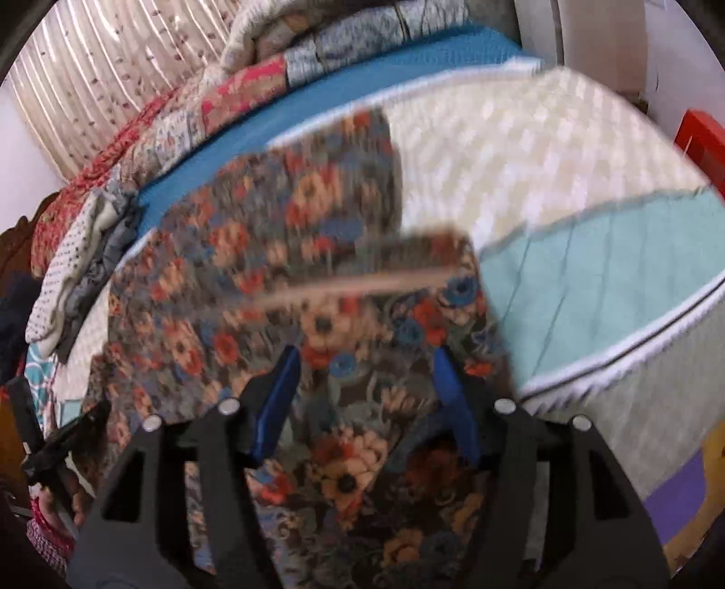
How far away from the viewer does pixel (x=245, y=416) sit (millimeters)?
approx. 71 mm
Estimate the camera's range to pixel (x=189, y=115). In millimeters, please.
approx. 507 mm
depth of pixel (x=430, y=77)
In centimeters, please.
approx. 32.9 cm
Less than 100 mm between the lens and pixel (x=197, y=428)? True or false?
true
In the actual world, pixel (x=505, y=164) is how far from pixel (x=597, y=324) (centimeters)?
approx. 14.0 cm
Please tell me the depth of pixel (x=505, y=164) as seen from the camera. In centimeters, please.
approx. 18.3 cm
